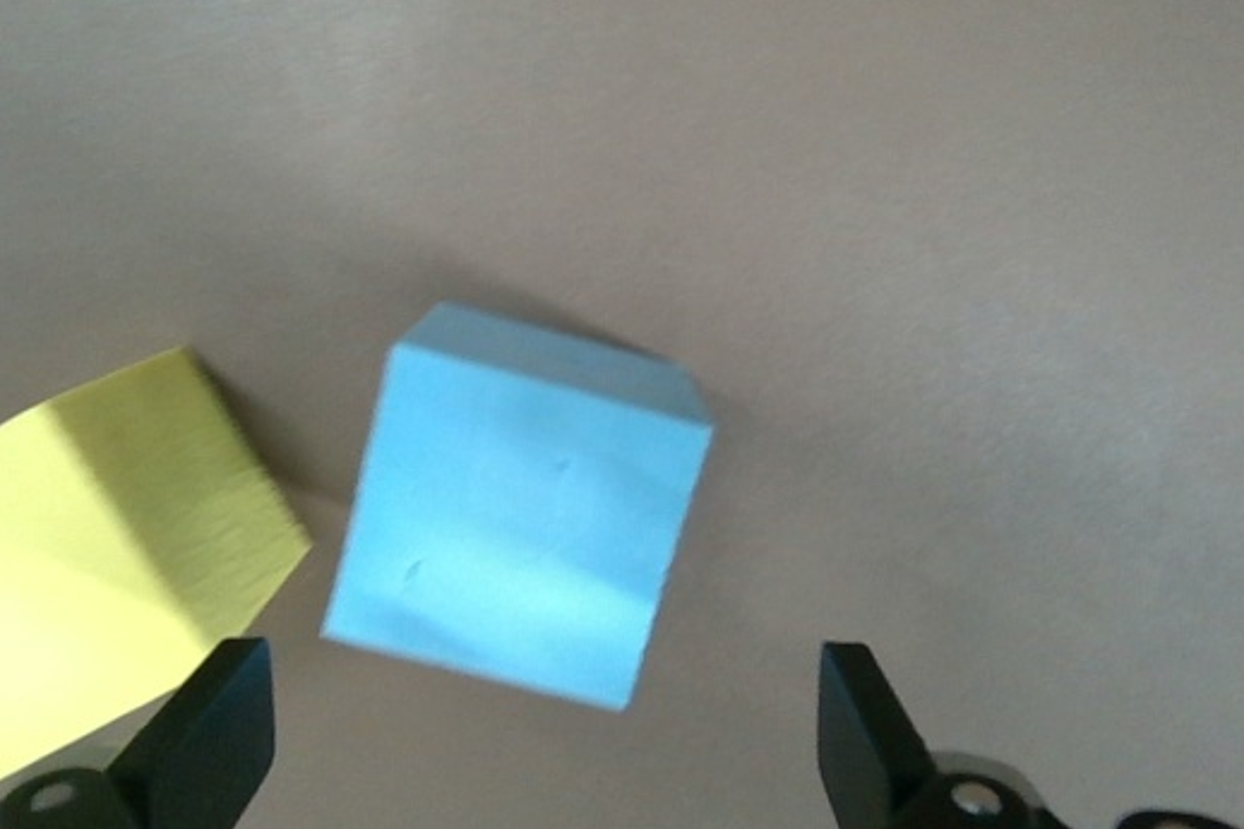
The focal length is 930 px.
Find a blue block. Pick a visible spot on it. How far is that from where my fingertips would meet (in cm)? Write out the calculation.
Where the fingertips would meet: at (545, 693), depth ~ 16.4 cm
Blue block: at (534, 452), depth ~ 17.4 cm
Ahead = object depth - fingertip depth = 17.4 - 16.4 = 1.0 cm
Right of the fingertips ~ -0.3 cm
Down from the fingertips ~ -4.2 cm
Total distance = sqrt(ahead**2 + right**2 + down**2) = sqrt(1.0**2 + (-0.3)**2 + (-4.2)**2) = 4.3 cm
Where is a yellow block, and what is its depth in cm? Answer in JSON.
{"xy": [54, 573], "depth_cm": 17.5}
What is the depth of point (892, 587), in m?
0.243
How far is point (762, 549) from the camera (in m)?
0.240
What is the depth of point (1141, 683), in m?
0.249
